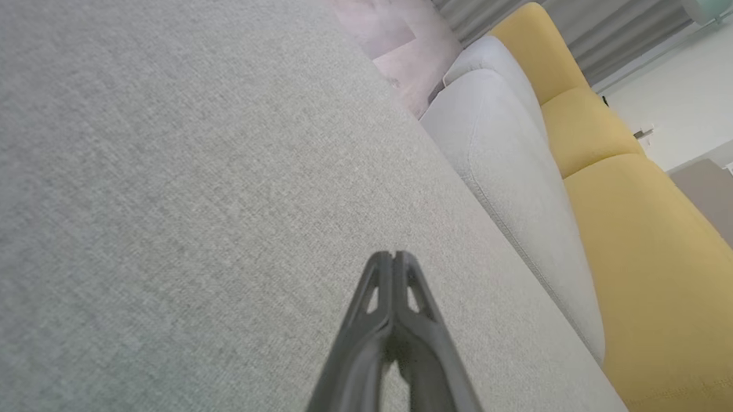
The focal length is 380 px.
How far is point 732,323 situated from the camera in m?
0.666

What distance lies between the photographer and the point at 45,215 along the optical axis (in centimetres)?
11.9

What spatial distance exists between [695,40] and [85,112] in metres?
3.609

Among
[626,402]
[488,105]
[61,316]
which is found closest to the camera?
[61,316]

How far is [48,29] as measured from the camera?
0.149 meters

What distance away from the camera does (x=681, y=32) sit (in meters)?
2.827

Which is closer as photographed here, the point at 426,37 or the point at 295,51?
the point at 295,51

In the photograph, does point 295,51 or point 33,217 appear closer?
point 33,217

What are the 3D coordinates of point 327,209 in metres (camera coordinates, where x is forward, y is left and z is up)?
(0.209, 0.021, -0.002)

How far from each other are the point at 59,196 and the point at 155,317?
4.8cm

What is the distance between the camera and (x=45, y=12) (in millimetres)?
151

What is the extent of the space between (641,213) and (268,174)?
4.144 ft

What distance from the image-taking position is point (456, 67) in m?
1.803

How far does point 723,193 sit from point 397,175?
1.689 m

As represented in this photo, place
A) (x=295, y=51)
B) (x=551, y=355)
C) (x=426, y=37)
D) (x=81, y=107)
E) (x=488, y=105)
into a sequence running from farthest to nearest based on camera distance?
(x=426, y=37)
(x=488, y=105)
(x=551, y=355)
(x=295, y=51)
(x=81, y=107)

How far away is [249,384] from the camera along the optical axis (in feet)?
0.449

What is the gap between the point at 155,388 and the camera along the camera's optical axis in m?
0.117

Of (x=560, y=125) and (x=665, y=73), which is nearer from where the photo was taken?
(x=560, y=125)

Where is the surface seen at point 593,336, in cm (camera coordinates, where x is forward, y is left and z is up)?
(70.6, -44.8, -25.7)

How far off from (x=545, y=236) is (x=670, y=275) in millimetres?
430

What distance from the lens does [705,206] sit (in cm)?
133.4

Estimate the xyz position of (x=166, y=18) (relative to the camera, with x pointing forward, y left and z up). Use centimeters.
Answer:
(19.7, 9.8, 9.2)

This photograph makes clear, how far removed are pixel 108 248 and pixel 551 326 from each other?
39.8 centimetres
